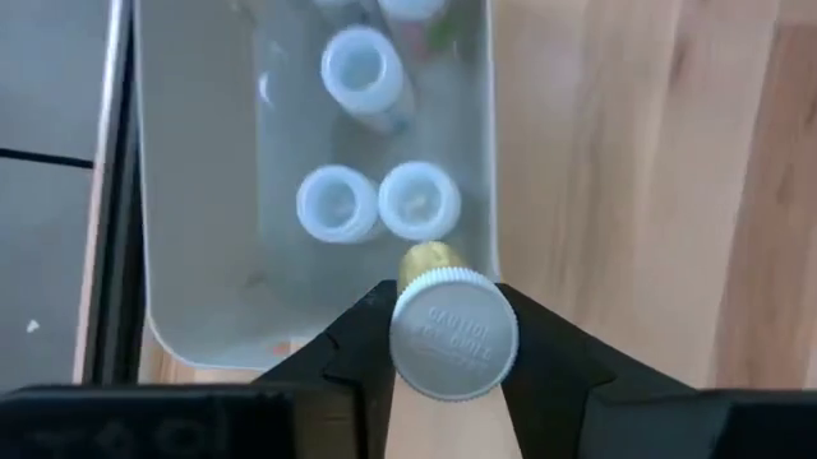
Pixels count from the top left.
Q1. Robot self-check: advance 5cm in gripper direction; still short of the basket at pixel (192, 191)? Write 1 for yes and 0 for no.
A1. 1

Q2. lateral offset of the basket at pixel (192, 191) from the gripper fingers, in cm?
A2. About 11.0cm left, I think.

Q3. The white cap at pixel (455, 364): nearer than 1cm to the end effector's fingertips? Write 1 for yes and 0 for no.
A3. 0

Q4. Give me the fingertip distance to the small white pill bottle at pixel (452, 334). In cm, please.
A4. Something like 3.1cm.

